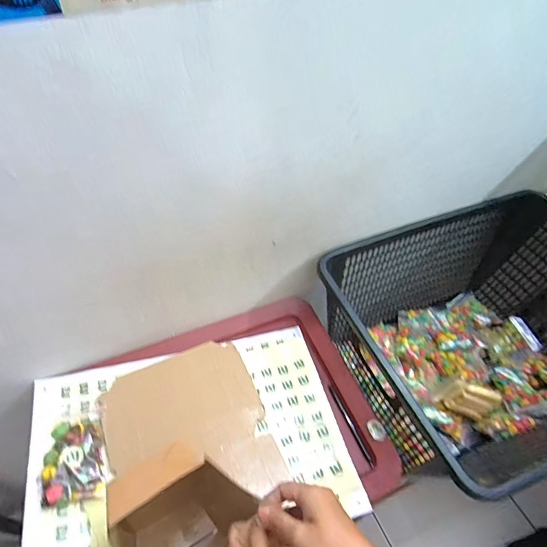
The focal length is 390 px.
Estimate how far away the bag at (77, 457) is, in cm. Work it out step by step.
Opposite edges: (66, 420), (66, 507)
True span across the view ≈ 13.6 cm
Span in pixels = 507 − 420 = 87 px
Depth = focal length × true span / span in pixels = 390 × 13.6 / 87 = 61.0 cm
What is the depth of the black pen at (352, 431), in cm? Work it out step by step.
Opposite edges: (330, 384), (374, 467)
True span across the view ≈ 16.1 cm
Span in pixels = √((374 − 330)² + (467 − 384)²) = 94 px
Depth = focal length × true span / span in pixels = 390 × 16.1 / 94 = 66.8 cm
